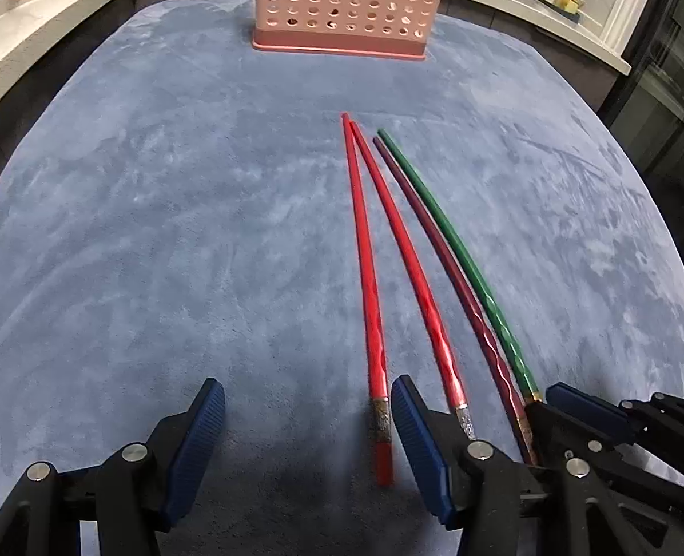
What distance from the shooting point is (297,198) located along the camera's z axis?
20.0 cm

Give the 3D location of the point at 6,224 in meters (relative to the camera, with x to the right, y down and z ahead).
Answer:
(-0.232, -0.041, 0.160)

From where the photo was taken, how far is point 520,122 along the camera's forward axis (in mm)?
298

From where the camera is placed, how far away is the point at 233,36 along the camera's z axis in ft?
1.000

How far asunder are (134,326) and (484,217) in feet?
0.712

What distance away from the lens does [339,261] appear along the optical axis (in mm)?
184

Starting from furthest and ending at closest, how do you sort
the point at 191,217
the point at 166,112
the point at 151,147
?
the point at 166,112, the point at 151,147, the point at 191,217

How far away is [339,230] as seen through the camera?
19.3 cm

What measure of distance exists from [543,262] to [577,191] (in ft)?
0.387

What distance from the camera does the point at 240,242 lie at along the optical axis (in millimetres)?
180

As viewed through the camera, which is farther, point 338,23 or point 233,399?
point 338,23

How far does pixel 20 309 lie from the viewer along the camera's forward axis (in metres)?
0.137

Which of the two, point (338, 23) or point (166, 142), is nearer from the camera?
point (166, 142)

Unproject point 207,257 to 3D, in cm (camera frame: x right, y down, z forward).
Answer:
(-6.9, -1.1, 17.3)

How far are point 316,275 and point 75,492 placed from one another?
14.3cm

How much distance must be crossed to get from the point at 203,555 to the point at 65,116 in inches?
13.51

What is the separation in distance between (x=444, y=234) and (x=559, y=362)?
0.106 meters

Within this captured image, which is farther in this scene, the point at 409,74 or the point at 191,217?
the point at 409,74

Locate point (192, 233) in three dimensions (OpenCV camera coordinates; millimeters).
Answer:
(-81, -25, 178)

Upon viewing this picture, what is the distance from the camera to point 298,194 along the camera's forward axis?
0.201m

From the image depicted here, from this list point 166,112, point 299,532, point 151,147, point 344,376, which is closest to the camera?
point 299,532

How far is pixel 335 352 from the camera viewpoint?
0.160 meters

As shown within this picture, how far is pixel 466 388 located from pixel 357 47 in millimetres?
324
